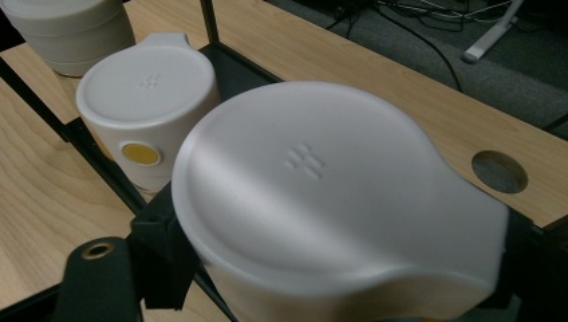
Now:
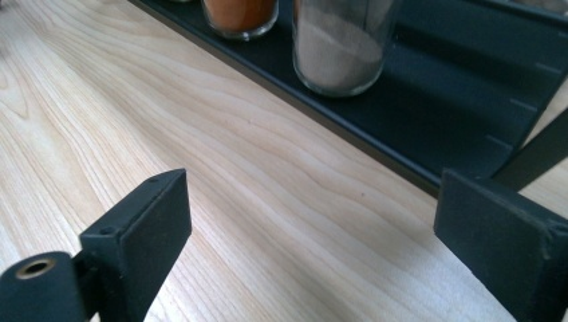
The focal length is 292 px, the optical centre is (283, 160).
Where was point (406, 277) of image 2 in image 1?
out of view
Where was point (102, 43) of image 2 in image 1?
[49, 216]
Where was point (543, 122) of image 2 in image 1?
out of view
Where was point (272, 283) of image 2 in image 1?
out of view
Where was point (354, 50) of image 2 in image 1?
out of view
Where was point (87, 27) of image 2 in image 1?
[34, 188]
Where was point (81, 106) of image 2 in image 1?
out of view
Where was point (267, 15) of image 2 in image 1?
hidden
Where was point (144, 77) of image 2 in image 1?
hidden
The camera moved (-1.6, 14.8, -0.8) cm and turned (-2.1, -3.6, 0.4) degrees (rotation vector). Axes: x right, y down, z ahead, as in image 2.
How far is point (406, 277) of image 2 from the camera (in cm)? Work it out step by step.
In image 1: out of view, so can't triangulate
Estimated depth ≈ 14.5 cm
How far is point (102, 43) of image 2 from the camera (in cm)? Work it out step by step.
In image 1: (49, 216)
Lens distortion: small
Without the rotation = (49, 216) rotated by (2.1, 3.6, -0.4) degrees = (79, 204)
Shift in y = 204 − 43 = 161 px
Pixels from centre = 204 − 160 = 44 px
Depth = (focal length × move down − pixels from centre × move ahead) ÷ shift = (292 × 14.8 − 44 × (-0.8)) ÷ 161 = (4321.6 − (-35.2)) ÷ 161 = 4356.8 ÷ 161 = 27.1 cm
